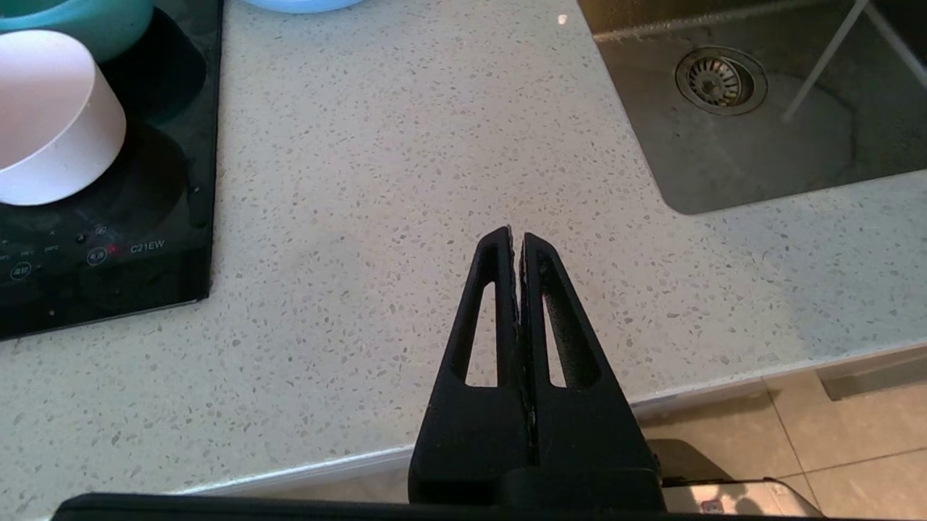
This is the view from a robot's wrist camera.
Q1. Does a 3 centimeters opening suffice to grasp the drain seen at (719, 74) across its width? Answer yes or no.
A1. no

Q2. Distance of the black induction hob seen at (104, 250) relative to the drain seen at (719, 74)? Tell me briefly.
A2. Roughly 43.9 centimeters in a straight line.

